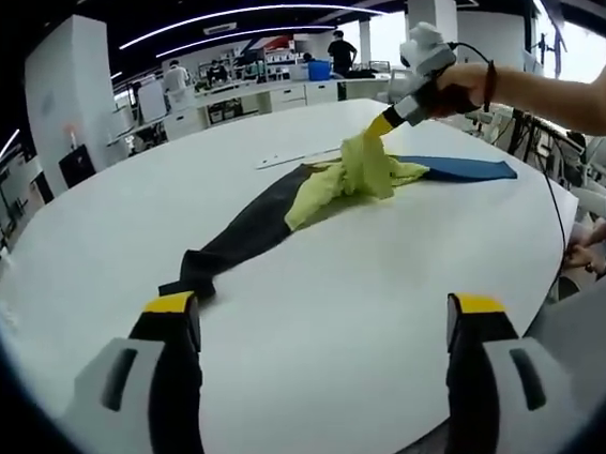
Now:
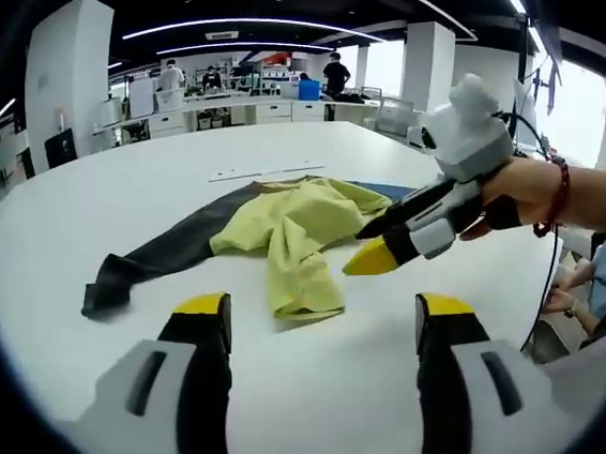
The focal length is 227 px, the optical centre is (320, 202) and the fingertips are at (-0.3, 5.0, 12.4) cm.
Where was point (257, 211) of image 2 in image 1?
[315, 189]
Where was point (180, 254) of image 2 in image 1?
[259, 237]
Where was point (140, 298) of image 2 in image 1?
[226, 287]
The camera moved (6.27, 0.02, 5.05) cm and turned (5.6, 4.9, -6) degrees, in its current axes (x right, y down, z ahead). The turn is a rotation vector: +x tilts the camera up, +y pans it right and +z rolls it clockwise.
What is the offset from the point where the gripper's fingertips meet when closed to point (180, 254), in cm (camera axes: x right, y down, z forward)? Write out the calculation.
Match in image 1: (259, 237)
Lens distortion: too large to triangulate
Depth by eye ≈ 25.9 cm
Right of the camera ≈ -19.0 cm
Down from the camera ≈ 7.1 cm
From the fingertips = (right, down, depth) - fingertips = (-19.0, 7.1, 25.9) - (-0.3, 5.0, 12.4) = (-18.7, 2.1, 13.5) cm
Between the fingers? no
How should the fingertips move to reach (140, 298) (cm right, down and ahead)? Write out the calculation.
Match in image 1: (226, 287)
Lens distortion: too large to triangulate
Depth by eye ≈ 19.4 cm
Right of the camera ≈ -22.2 cm
Down from the camera ≈ 11.9 cm
From the fingertips = (right, down, depth) - fingertips = (-22.2, 11.9, 19.4) - (-0.3, 5.0, 12.4) = (-21.9, 6.9, 7.0) cm
Between the fingers? no
